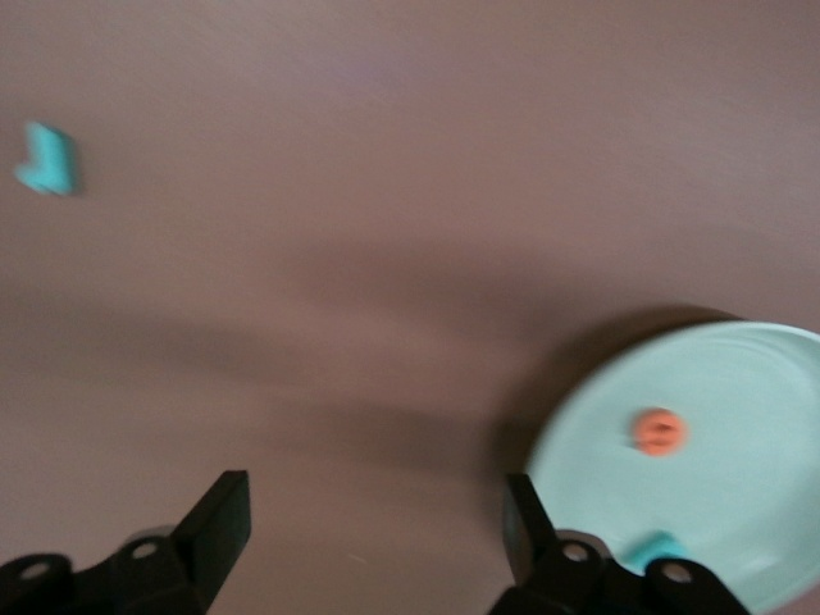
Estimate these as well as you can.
Looking at the orange letter @ (659, 432), how wide is it? Answer in centimeters.
Answer: 3.1 cm
Where along the depth axis is the green plate @ (743, 385), counting from the camera? Answer in centimeters.
Answer: 26.3 cm
distance camera the orange letter @ (659, 432)
Answer in centimeters.
Answer: 26.6 cm
